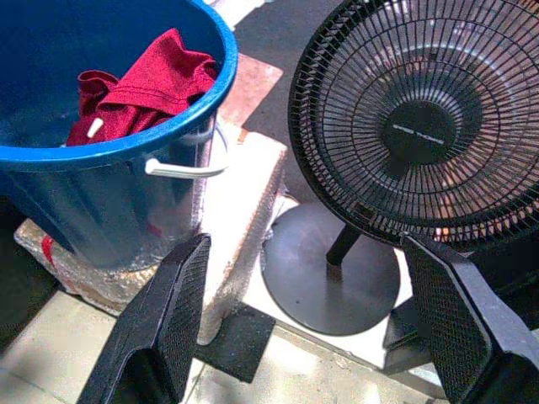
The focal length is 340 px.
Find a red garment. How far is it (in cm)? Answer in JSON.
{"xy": [143, 85], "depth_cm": 37.7}
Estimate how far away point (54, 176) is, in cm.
26.6
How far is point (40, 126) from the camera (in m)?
0.495
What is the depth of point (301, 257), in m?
0.808
